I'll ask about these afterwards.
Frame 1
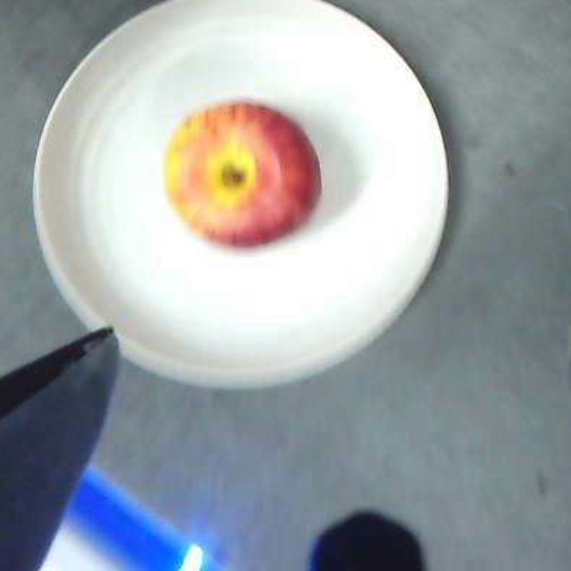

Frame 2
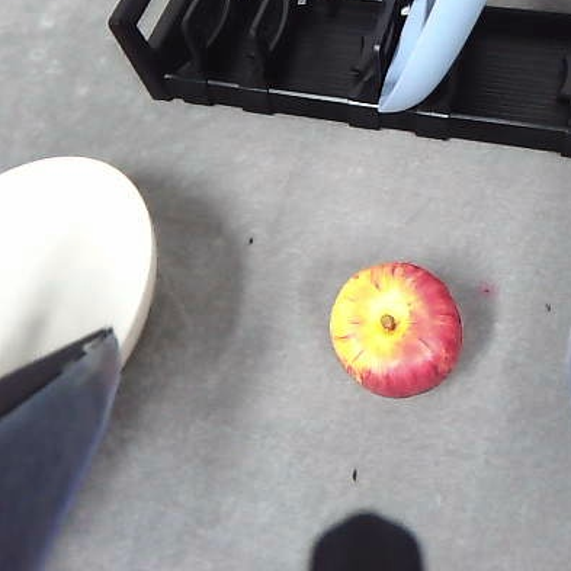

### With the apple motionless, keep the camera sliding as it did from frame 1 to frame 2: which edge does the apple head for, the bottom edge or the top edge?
the bottom edge

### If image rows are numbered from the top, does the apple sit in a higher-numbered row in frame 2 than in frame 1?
yes

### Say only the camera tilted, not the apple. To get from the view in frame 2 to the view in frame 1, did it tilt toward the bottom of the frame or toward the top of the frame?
toward the bottom of the frame

